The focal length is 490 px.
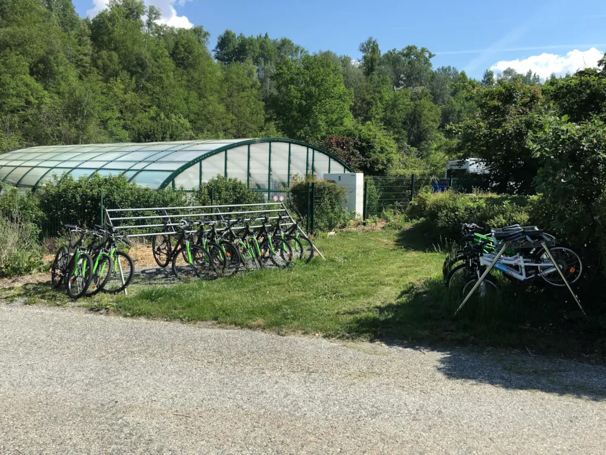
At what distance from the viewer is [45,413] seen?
3.52 meters

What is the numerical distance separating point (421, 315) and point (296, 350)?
1805 millimetres

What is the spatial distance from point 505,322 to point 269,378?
285cm

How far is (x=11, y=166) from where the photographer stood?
2192 centimetres

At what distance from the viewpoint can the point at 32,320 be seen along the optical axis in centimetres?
609

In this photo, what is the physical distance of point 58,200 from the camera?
12469mm

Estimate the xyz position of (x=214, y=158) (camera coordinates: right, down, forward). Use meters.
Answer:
(-2.85, -2.24, 15.93)

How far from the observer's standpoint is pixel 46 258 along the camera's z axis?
10.1 meters

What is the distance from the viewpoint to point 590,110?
14453mm

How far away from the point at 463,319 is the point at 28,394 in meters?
4.47

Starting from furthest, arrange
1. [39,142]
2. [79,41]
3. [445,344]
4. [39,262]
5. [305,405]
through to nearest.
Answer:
[79,41] → [39,142] → [39,262] → [445,344] → [305,405]

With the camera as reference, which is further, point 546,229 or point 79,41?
point 79,41

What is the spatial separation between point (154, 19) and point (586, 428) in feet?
269

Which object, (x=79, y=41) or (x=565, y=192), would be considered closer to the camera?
(x=565, y=192)

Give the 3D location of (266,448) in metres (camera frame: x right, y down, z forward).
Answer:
(-0.23, 1.38, 3.08)

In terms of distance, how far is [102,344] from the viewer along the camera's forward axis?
5191 millimetres

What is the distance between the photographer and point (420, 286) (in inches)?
298

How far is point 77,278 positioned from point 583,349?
6.63 m

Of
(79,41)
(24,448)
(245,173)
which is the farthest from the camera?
(79,41)

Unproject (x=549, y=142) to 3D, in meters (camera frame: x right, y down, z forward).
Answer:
(2.73, -0.94, 5.45)

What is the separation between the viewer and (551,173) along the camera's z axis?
5.43 meters

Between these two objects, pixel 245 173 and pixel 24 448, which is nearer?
pixel 24 448

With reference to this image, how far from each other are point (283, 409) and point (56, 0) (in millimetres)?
68375
